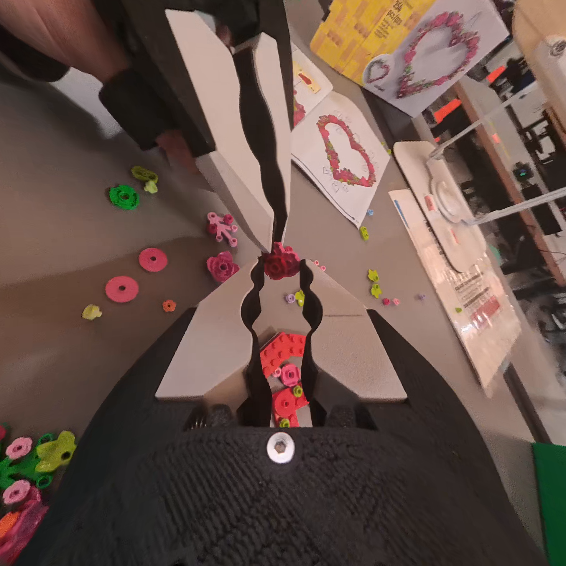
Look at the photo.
How far does the spot at pixel <203, 127> lie from the point of view of this shot in centimetres? Roughly is fine. Just the number.
9
For the spot at pixel <501, 419> and the spot at pixel <416, 169>, which is farther from the camera?
spot at pixel <416, 169>
please estimate depth for the spot at pixel <467, 511>
Answer in centimetres. Roughly is fine. Just the number.
4
does the spot at pixel <528, 302> sit closer to the lens than the spot at pixel <268, 311> does
nope
